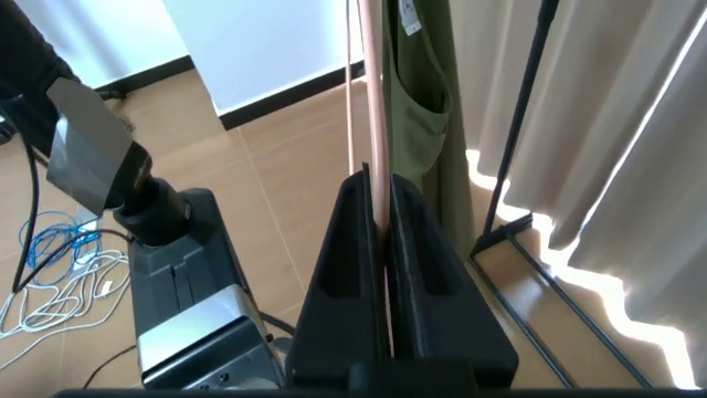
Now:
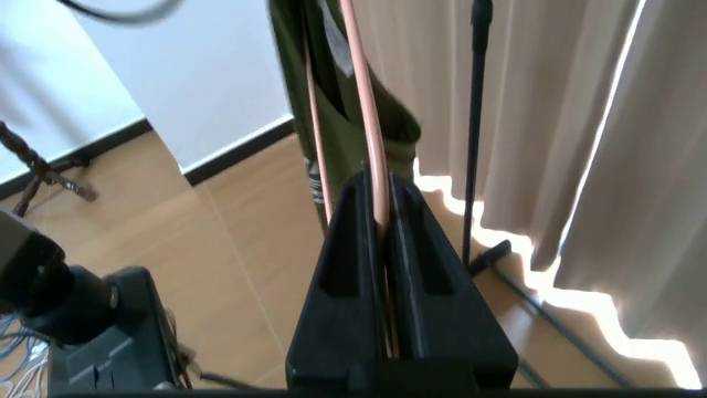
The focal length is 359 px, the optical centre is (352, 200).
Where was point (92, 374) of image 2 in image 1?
[169, 271]
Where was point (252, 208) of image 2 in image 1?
[283, 157]
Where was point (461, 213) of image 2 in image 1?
[488, 187]
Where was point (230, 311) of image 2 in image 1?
[256, 249]
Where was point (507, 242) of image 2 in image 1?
[530, 216]
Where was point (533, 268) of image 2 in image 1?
[550, 245]
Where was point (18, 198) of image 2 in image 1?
hidden
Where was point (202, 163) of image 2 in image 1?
[238, 107]
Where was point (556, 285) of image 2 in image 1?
[570, 264]
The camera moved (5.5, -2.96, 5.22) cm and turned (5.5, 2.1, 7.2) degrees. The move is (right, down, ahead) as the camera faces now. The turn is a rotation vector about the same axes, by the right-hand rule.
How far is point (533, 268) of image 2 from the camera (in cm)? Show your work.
Match in image 1: (550, 245)
Lens distortion: small
Corrected for the turn = (550, 245) rotated by (-5.5, -2.1, -7.2) degrees = (542, 255)
Parallax in y = 255 - 268 = -13 px
Pixels from centre = 255 - 200 = 55 px
Depth = (focal length · move down - pixels from centre · move ahead) / parallax = (359 · (-2.96) - 55 · 5.22) / (-13) = (-1062.64 - 287.1) / (-13) = -1349.74 / (-13) = 103.8 cm
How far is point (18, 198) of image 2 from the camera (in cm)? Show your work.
Match in image 1: hidden, so can't triangulate
Depth ≈ 199.6 cm
